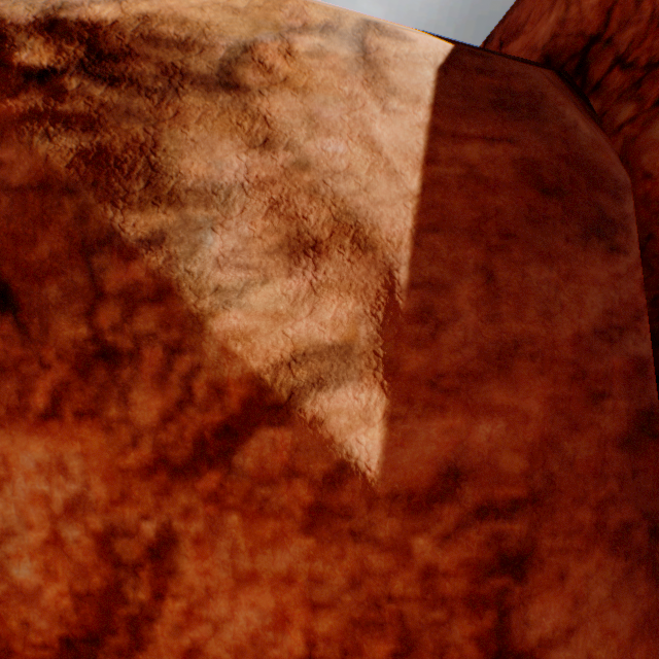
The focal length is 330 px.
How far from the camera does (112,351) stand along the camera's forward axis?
1.79 metres

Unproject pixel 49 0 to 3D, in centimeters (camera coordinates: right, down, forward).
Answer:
(-167, -196, 196)

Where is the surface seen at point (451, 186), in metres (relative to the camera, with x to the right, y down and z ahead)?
(0.80, -0.93, 2.16)

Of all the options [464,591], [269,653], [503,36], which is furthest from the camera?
[503,36]

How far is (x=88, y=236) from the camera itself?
1752 mm

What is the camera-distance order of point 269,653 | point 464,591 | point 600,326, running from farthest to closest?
point 600,326, point 269,653, point 464,591

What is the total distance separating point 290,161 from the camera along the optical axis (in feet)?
6.51

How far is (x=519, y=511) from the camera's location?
6.03 feet

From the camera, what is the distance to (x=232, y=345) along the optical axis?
1.73 meters

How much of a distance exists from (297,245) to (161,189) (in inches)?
31.3

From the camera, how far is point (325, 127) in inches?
81.5

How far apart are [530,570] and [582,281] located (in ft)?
5.80

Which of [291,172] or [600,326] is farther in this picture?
[600,326]

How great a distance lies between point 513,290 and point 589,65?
14.3ft

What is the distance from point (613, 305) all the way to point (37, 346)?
354cm

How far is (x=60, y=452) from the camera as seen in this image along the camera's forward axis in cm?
185

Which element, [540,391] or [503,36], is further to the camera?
[503,36]

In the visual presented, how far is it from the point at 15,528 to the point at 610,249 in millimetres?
4121

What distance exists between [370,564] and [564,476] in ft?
4.09

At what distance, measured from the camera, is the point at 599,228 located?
7.45ft

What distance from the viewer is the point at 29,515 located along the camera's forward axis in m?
1.90

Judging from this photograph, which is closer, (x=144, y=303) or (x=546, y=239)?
(x=144, y=303)

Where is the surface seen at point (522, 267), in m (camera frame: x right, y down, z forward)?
(1.25, -0.40, 2.13)
